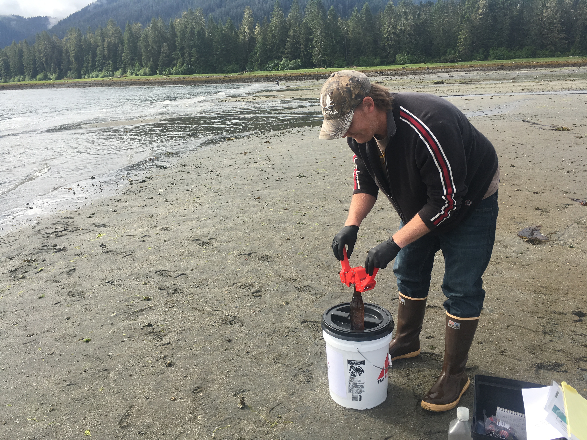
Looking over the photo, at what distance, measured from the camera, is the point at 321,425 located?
2477mm

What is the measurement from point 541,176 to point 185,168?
7.02m

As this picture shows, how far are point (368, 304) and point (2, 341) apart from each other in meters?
2.95

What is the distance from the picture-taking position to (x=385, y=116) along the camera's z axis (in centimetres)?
218

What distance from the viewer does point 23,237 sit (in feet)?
19.4

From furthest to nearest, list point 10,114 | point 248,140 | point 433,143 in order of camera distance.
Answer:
point 10,114 > point 248,140 > point 433,143

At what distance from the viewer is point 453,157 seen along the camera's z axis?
2.09 meters

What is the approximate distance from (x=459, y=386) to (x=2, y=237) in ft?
20.3

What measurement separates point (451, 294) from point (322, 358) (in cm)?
111

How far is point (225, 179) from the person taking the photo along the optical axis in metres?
8.24

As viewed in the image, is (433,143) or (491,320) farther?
(491,320)

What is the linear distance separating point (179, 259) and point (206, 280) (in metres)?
0.66

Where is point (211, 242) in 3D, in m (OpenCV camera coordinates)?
(-1.00, 0.28, 5.22)

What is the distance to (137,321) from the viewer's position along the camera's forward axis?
3.63 m

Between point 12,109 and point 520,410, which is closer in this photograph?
point 520,410

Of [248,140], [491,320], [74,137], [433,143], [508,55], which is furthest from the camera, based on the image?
[508,55]

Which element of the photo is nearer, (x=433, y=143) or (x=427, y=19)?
(x=433, y=143)

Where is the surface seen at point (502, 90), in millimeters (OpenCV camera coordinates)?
(11353, -7019, 23203)

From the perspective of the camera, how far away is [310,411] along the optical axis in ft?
8.47

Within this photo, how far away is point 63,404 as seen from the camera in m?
2.72

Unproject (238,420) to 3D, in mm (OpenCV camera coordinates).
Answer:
(-329, 1190, 2539)

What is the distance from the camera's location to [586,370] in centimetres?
277

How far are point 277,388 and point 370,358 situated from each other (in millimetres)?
734
